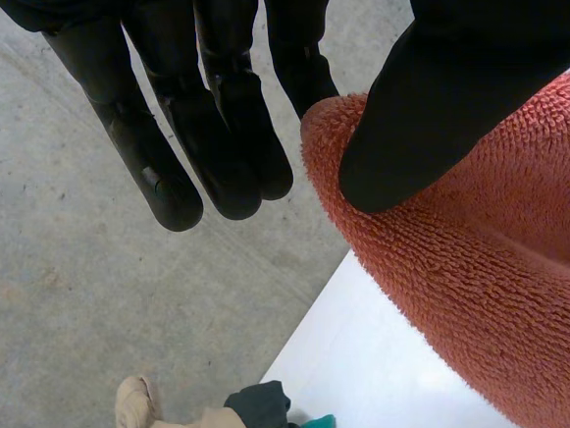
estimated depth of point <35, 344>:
61.9 centimeters.
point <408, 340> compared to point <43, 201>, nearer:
Point <408, 340>.
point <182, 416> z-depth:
67.4 centimeters.
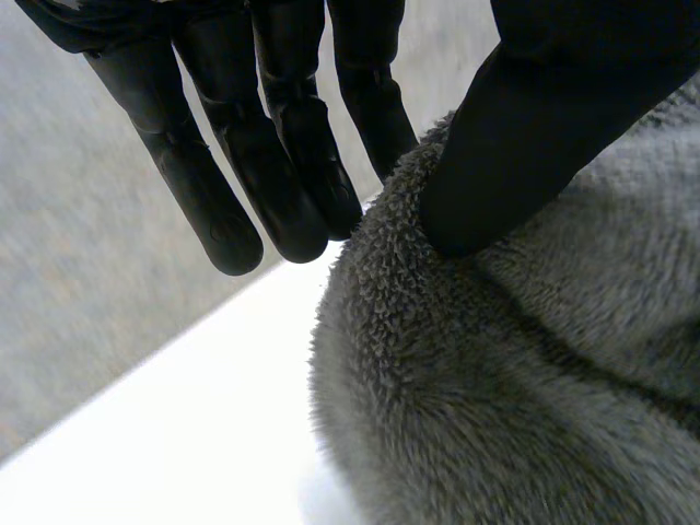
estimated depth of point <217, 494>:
31.3 centimeters.
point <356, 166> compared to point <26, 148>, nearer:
Point <26, 148>.
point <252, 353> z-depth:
47.1 centimeters.
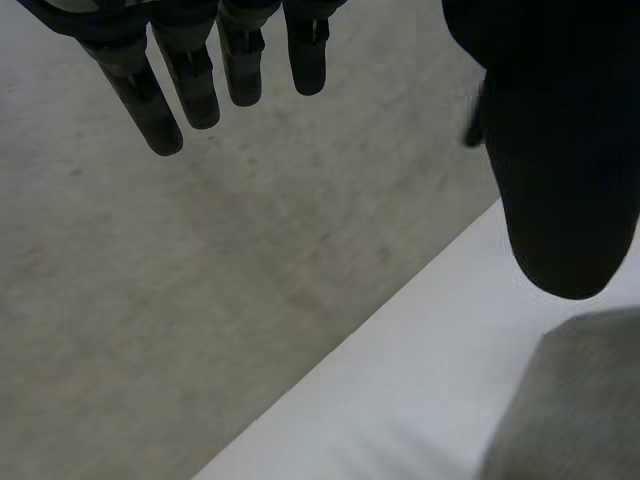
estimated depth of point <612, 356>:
28.0 centimeters.
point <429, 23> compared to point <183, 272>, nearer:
Point <183, 272>.
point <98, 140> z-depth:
62.1 centimeters.
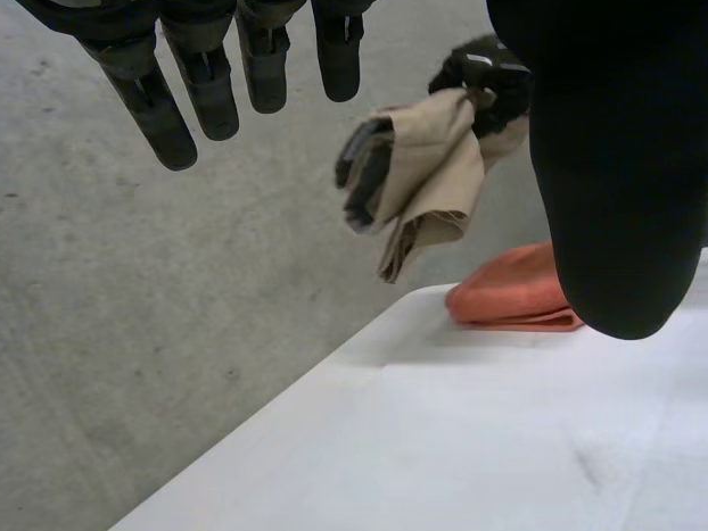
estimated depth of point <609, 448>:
34.3 centimeters.
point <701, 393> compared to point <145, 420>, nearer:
Point <701, 393>.
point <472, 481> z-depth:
36.9 centimeters.
